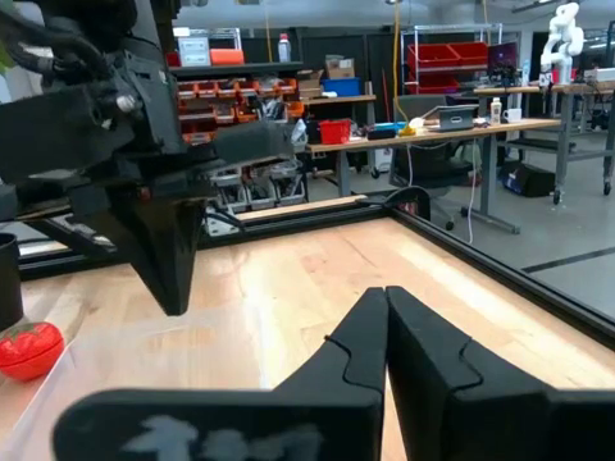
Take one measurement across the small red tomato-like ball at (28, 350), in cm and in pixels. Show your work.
Actual span ~ 5.3 cm
Edge pixels: (9, 331), (49, 370)
Apparent span = sqrt((49 - 9)**2 + (370 - 331)**2) = 56 px
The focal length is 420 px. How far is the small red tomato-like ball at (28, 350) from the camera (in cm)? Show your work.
Depth = focal length * actual span / apparent span = 420 * 5.3 / 56 = 39.8 cm
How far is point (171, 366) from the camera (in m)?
0.399
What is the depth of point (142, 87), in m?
0.232
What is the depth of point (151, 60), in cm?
24.7
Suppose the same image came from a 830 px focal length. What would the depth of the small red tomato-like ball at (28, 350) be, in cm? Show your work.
Depth = focal length * actual span / apparent span = 830 * 5.3 / 56 = 78.6 cm
